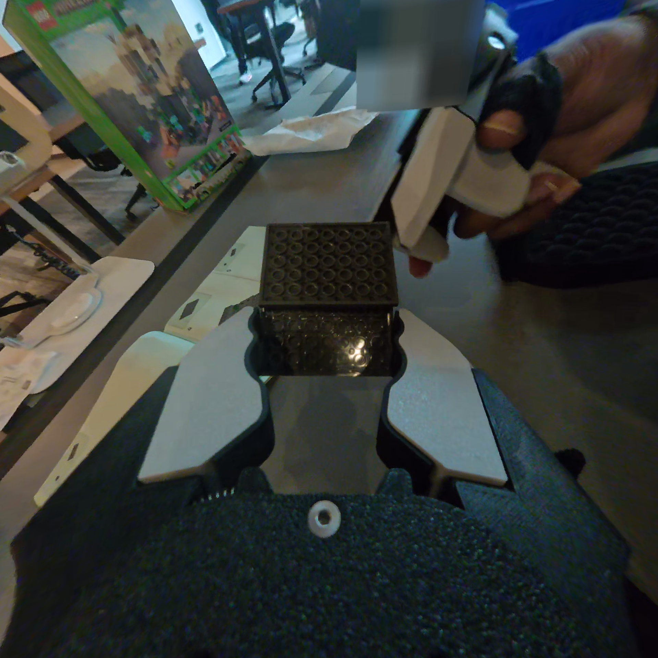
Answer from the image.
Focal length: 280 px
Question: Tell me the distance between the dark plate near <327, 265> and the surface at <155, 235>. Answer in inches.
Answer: 19.5

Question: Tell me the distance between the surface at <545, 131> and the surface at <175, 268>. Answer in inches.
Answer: 17.2

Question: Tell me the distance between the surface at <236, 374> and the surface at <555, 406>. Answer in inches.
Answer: 8.5

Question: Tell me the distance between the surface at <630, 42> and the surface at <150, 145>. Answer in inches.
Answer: 21.3

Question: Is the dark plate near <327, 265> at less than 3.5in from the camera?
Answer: No.

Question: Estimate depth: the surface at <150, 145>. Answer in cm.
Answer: 43.2

